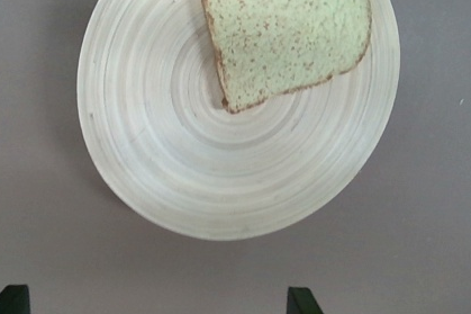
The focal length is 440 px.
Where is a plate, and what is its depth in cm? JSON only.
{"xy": [210, 173], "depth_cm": 43.8}
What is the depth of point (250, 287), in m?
0.523
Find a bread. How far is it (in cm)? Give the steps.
Pixel: (290, 27)
Edge pixels: (214, 50), (370, 13)
Apparent span = sqrt((370 - 214)^2 + (50 - 13)^2) = 160 px
Actual span ≈ 14.0 cm
Distance from the camera = focal length * actual span / apparent span = 440 * 14.0 / 160 = 38.5 cm
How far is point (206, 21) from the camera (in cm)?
39.0
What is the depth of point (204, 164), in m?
0.435
